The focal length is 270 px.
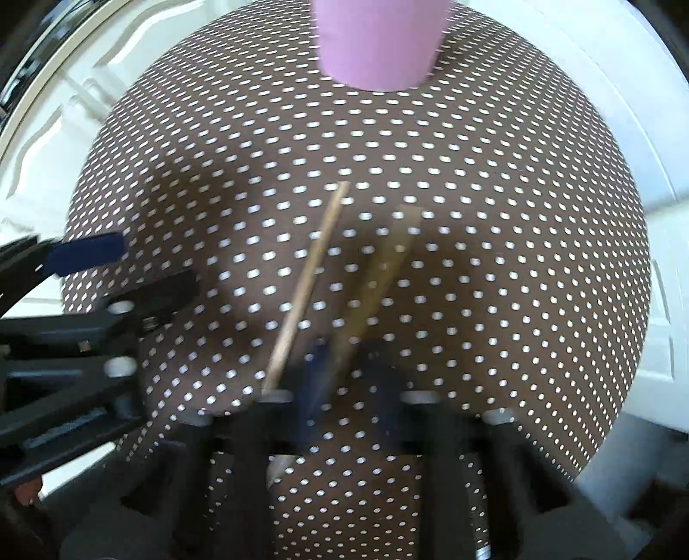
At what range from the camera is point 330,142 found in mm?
118

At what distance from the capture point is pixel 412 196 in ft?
0.379

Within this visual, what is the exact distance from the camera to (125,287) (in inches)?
4.45

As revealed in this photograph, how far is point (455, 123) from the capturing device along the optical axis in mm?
120

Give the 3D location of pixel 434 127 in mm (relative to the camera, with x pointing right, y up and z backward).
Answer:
(48, 82, -119)

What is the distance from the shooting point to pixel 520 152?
0.119m

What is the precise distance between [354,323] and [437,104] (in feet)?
0.423

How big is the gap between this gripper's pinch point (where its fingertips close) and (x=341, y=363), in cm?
1.9

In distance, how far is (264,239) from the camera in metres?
0.114

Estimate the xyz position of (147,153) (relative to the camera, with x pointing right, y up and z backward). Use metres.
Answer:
(-0.124, 0.080, -0.118)

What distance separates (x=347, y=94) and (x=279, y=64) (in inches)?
2.15

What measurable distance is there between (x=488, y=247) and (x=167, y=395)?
181mm

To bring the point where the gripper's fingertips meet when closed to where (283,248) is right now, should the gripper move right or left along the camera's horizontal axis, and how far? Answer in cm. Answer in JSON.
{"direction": "left", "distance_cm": 2.8}

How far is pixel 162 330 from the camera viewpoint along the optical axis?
11.1 centimetres

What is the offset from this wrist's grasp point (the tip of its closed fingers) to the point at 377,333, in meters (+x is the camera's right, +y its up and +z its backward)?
(0.013, 0.014, 0.018)

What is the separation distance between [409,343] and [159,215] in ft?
0.469

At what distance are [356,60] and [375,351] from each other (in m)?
0.149

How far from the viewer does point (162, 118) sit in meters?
0.121

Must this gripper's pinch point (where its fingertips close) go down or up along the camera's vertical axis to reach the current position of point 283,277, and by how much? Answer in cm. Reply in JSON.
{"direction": "up", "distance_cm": 3.8}

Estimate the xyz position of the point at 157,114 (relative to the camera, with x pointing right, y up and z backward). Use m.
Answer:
(-0.128, 0.114, -0.121)

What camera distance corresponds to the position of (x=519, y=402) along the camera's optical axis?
0.352ft

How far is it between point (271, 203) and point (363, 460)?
5.07 inches
